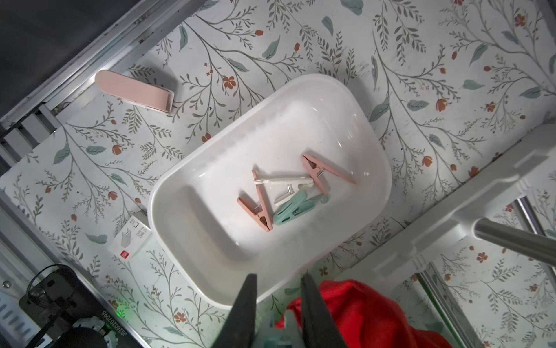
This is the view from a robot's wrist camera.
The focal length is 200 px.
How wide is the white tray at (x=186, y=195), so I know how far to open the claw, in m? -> 0.161 m.
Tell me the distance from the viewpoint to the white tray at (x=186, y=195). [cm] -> 25.1 cm.
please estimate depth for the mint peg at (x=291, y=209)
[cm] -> 24.9 cm.
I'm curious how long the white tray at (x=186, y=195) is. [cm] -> 24.1 cm.
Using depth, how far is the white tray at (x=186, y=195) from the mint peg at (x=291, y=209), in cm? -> 13.6 cm.
